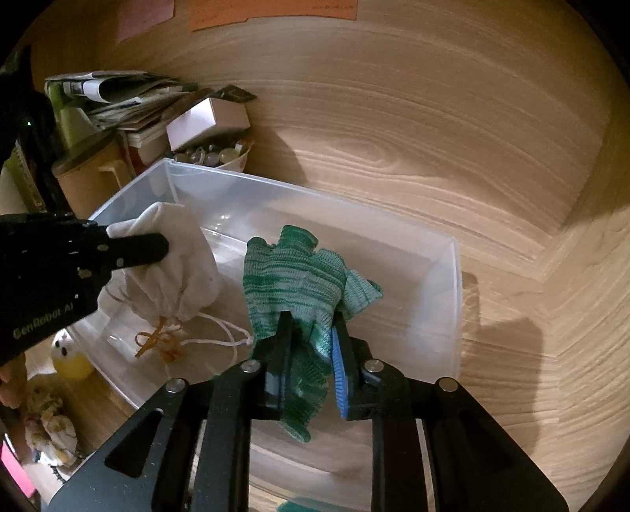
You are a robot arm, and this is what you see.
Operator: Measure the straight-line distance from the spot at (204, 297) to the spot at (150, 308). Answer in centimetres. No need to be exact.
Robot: About 4cm apart.
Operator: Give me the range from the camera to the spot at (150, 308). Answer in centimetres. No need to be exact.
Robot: It's roughly 13cm from the lens.
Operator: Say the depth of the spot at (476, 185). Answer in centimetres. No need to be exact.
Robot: About 22cm from the camera.
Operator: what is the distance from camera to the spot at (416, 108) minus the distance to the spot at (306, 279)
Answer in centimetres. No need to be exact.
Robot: The spot at (416, 108) is farther by 7cm.
